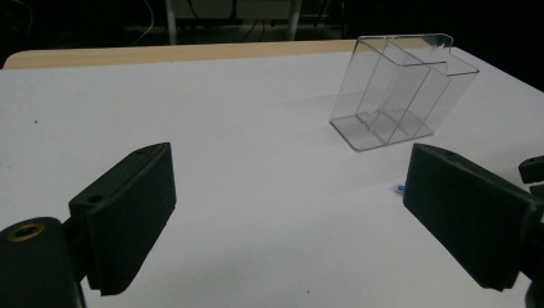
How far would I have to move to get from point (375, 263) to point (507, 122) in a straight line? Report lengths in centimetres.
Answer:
about 34 cm
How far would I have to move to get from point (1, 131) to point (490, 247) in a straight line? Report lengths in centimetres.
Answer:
about 35 cm
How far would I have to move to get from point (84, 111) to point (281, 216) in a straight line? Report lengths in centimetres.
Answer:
about 23 cm
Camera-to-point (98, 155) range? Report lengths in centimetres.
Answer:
about 25 cm
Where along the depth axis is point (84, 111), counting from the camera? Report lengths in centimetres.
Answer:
about 29 cm
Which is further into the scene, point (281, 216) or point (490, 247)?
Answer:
point (281, 216)
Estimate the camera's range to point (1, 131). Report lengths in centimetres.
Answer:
about 25 cm
